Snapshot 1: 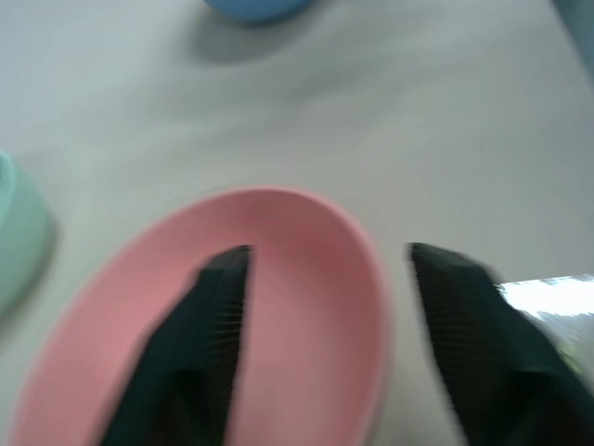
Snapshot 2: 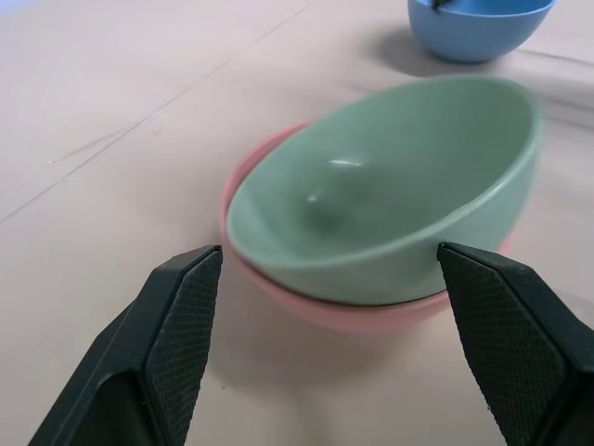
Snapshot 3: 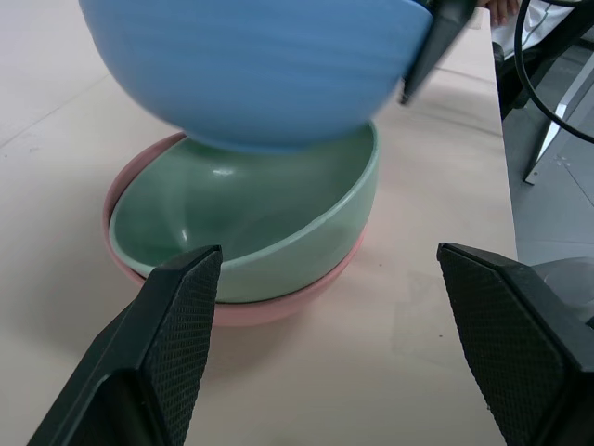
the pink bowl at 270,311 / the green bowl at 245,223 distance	8.6 centimeters
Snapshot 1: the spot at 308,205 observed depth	15.1 centimeters
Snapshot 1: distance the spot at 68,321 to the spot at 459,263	17.9 centimeters
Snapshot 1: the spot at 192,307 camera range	7.1 centimeters
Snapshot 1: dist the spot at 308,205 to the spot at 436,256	7.1 centimeters
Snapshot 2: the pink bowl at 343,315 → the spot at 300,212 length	8.6 centimeters
